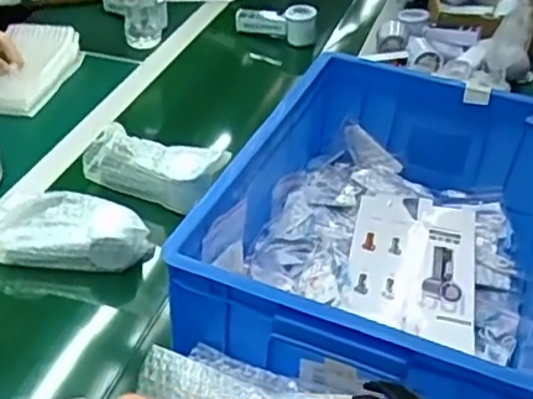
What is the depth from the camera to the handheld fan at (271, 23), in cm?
131.8
